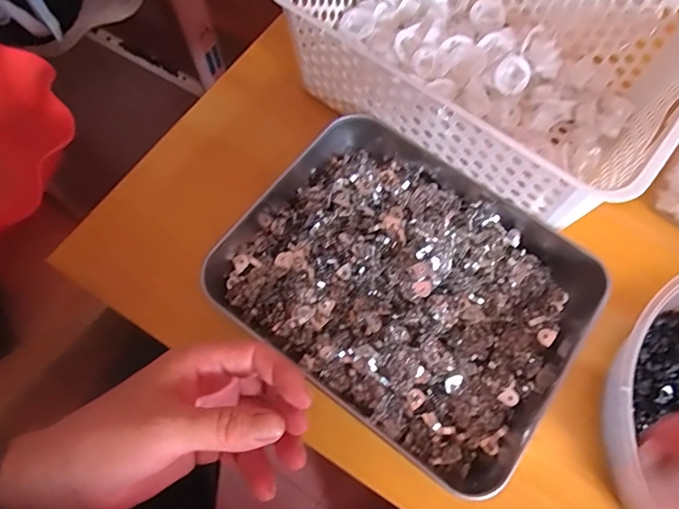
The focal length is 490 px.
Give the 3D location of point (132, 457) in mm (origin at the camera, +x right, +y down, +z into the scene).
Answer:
(-94, 93, 225)

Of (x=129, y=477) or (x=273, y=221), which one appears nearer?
(x=129, y=477)

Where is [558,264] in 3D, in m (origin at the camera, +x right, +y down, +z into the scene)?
(0.173, 0.008, 0.376)

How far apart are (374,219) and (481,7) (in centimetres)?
24.1

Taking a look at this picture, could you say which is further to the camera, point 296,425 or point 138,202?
point 138,202

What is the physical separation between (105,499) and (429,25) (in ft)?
1.408

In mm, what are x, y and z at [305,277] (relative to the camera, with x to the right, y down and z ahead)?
(-26, 18, 376)

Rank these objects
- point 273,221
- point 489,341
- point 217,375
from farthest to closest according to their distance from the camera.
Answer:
point 273,221
point 489,341
point 217,375

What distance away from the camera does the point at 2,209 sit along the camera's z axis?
539 millimetres

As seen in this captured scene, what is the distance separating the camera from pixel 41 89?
0.473 meters

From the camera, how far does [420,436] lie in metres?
0.335

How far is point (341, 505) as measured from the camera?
2.920 feet

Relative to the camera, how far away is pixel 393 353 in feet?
1.147

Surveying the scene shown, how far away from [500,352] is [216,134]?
31.0 cm

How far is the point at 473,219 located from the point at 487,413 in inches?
5.77

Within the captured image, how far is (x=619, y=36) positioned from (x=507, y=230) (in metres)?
0.202

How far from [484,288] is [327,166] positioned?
16.8cm

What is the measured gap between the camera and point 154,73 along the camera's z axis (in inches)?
42.57

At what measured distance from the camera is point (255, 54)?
0.475 metres

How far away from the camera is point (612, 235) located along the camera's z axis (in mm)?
437

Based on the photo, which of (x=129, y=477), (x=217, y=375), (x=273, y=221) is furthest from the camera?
(x=273, y=221)

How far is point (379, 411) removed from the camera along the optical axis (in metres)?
0.336
